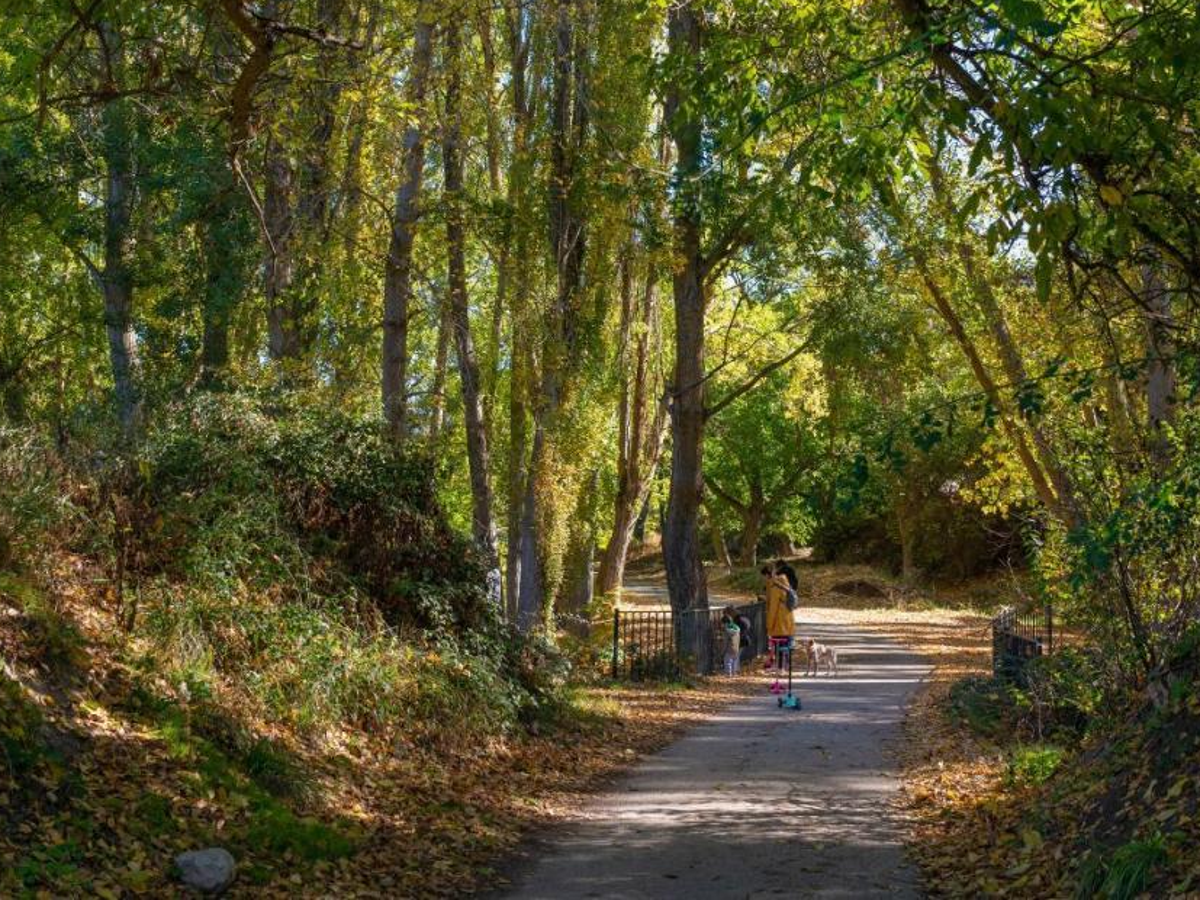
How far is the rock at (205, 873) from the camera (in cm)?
807.0
